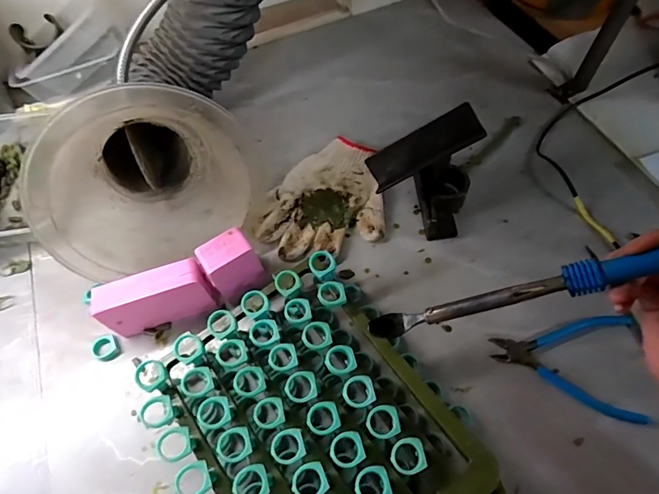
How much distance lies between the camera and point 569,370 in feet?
1.38

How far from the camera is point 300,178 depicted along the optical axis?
58.5 cm

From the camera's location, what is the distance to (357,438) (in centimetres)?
36.3

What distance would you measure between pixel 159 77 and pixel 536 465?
0.62 m

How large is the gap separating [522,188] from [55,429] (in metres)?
0.61

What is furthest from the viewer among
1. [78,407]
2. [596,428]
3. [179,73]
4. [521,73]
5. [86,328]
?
[521,73]

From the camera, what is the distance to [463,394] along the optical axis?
1.394 feet

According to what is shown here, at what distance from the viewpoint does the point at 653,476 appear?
377mm

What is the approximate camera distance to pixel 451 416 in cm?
37.3

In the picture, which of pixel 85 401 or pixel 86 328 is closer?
pixel 85 401

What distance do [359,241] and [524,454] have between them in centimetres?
28.4

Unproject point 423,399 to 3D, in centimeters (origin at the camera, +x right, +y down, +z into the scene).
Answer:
(8.6, 13.9, 38.8)

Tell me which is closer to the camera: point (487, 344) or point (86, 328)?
point (487, 344)

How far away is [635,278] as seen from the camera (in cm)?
30.7

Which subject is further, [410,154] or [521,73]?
[521,73]

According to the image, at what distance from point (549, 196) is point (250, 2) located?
452 mm

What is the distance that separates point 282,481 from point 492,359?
9.22 inches

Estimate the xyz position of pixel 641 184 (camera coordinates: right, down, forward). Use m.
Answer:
(0.403, -0.081, 0.535)

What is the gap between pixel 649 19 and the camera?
2.244ft

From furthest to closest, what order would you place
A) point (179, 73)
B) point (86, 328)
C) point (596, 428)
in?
point (179, 73), point (86, 328), point (596, 428)

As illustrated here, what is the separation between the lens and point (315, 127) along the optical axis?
2.206 feet

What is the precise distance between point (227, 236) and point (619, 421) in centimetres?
43.1

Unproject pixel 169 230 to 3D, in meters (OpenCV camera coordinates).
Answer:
(-0.190, -0.020, 0.527)
